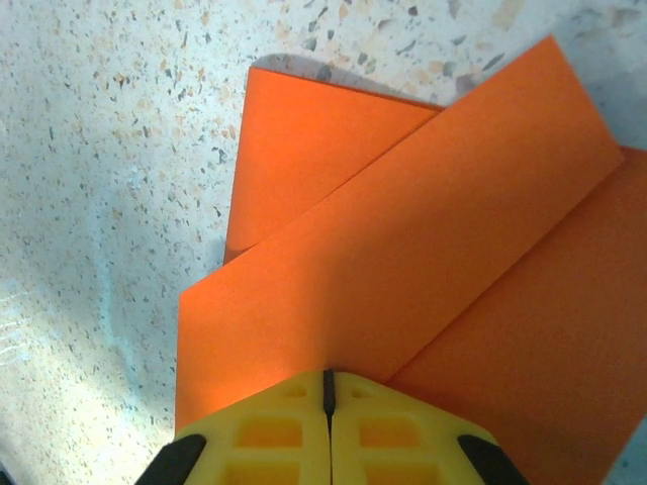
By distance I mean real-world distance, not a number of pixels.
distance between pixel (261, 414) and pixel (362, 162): 51 mm
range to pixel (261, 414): 70 mm
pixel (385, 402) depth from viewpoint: 74 mm
